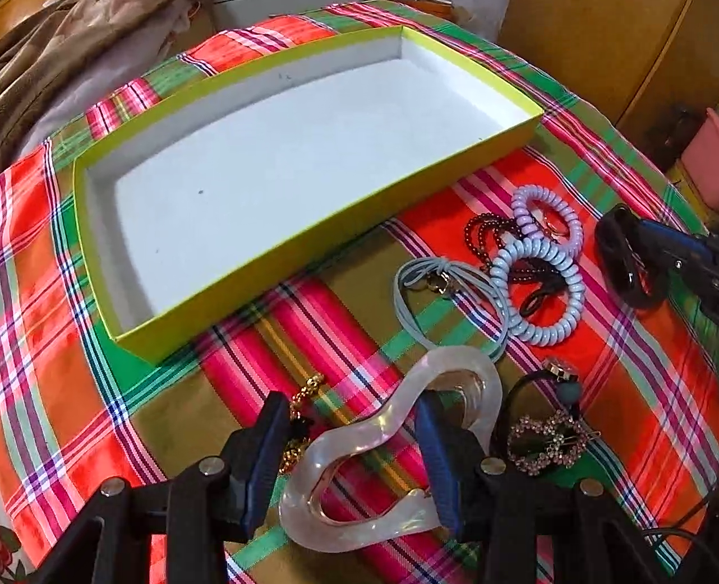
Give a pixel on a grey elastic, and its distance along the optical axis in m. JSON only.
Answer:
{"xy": [445, 284], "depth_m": 0.159}

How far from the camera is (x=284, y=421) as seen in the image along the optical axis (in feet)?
0.345

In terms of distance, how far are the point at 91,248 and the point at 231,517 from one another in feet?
0.480

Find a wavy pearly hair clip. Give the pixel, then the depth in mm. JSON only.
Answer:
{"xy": [354, 439], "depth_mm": 101}

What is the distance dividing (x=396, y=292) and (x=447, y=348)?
0.141ft

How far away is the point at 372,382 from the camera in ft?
0.463

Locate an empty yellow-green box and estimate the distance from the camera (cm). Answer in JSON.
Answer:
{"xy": [299, 239], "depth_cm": 13.4}

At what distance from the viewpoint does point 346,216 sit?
14.2cm

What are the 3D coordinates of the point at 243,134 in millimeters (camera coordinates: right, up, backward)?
(-74, 103, -199)

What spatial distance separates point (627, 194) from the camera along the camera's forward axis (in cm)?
21.4

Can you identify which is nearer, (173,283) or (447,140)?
(173,283)

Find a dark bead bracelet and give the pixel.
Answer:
[484,234]

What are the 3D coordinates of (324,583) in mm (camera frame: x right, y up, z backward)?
(-13, -116, -100)

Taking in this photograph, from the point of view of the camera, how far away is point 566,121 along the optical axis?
24.5cm

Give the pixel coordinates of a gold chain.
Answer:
[308, 389]

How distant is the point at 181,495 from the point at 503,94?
28.1 centimetres

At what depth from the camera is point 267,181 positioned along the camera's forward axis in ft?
0.596

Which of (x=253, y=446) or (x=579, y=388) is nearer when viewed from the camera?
(x=253, y=446)

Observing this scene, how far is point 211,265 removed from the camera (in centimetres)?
15.7

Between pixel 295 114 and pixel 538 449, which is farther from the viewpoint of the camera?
pixel 295 114

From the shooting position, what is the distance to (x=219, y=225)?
16.8 cm

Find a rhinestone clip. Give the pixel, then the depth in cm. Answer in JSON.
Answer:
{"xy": [547, 439], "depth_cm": 12.5}

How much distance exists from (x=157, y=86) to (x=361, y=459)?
12.62 inches
